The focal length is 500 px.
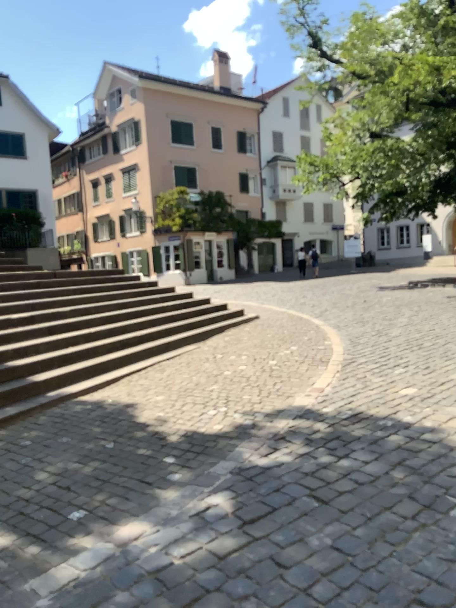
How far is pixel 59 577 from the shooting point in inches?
95.2

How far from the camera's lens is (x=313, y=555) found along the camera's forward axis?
2.45 m

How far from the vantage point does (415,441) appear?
3.78m

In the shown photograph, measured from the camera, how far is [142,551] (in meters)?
2.61

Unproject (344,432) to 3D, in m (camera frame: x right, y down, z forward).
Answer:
(0.93, 1.05, 4.07)

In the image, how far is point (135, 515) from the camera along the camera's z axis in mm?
2969

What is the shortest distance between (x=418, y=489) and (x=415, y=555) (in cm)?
70

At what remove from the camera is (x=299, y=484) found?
10.6 feet

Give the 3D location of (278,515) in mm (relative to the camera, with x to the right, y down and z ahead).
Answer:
(277, 1207, 2846)

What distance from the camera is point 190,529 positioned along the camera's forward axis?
277 centimetres

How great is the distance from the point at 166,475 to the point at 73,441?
1044 mm

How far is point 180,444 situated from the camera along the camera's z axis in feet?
13.2

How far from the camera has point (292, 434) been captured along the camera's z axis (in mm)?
4094

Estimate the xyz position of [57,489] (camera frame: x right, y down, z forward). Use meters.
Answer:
(-1.14, 1.24, 3.34)
